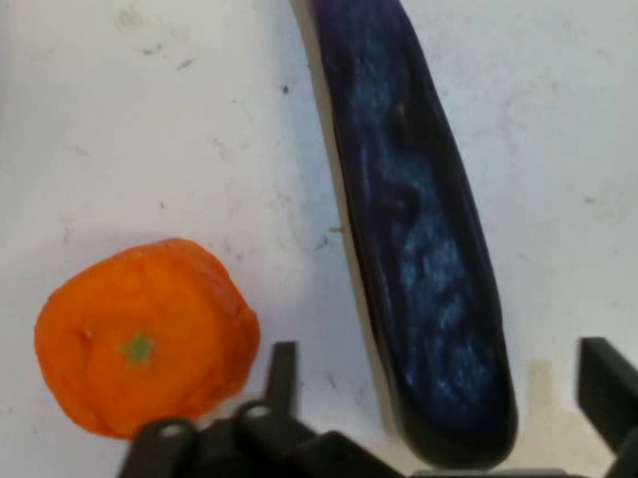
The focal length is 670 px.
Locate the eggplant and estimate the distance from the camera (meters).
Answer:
(422, 233), 0.201 meters

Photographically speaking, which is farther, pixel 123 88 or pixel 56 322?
pixel 123 88

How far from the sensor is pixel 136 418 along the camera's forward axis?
0.621 feet

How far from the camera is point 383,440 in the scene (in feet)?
0.766

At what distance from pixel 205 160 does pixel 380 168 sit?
0.070 metres

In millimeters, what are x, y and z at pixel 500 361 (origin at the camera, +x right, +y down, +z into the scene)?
(53, 36, 198)

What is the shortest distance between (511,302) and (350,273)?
56 millimetres

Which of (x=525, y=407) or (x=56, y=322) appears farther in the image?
(x=525, y=407)

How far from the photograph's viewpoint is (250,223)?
0.786ft

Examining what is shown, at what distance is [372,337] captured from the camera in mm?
236

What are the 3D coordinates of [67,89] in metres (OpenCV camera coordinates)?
(-0.090, -0.054, 0.244)

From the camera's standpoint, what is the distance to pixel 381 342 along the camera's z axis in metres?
0.207

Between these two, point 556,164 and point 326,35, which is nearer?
point 326,35

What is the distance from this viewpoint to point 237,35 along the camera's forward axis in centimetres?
24.4

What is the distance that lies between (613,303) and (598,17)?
0.327 feet

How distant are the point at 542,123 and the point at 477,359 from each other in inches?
3.60

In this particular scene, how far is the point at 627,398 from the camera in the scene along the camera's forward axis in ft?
0.476

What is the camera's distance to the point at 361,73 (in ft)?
0.686
